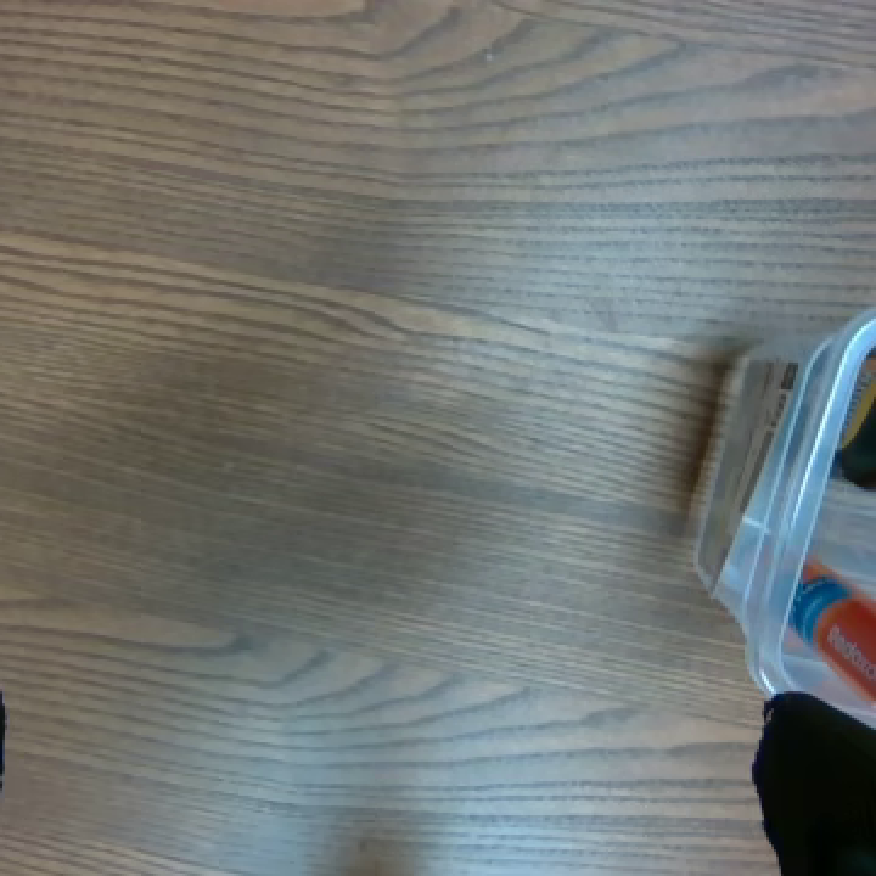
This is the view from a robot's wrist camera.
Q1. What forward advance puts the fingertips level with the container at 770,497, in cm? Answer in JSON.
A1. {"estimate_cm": 15.4}

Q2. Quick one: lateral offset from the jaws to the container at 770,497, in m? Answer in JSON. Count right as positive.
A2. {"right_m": 0.130}

